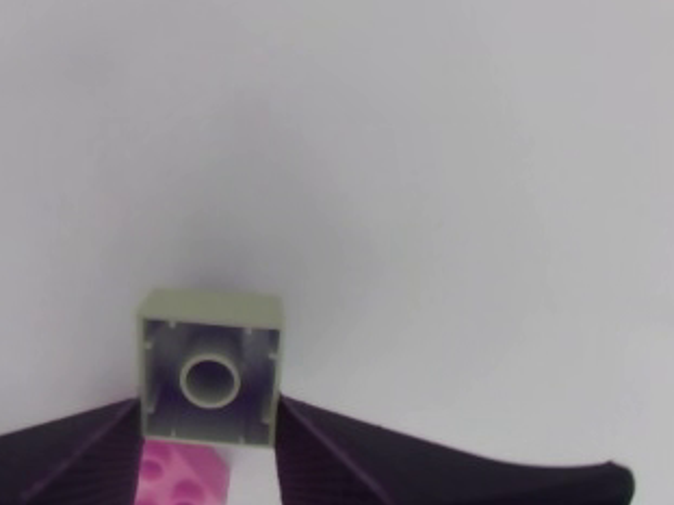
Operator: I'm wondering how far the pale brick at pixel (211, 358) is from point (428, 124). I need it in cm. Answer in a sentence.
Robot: The distance of point (428, 124) from the pale brick at pixel (211, 358) is about 8.2cm.
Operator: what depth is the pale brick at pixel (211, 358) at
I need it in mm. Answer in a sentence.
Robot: The pale brick at pixel (211, 358) lies at roughly 97mm from the camera.
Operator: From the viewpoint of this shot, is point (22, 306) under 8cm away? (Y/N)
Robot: N
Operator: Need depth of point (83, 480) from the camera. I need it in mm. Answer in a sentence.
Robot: In camera coordinates, point (83, 480) has a depth of 56mm.
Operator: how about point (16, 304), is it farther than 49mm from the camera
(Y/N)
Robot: Y
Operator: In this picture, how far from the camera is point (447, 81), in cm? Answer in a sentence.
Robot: The camera sees point (447, 81) at a depth of 12.8cm.
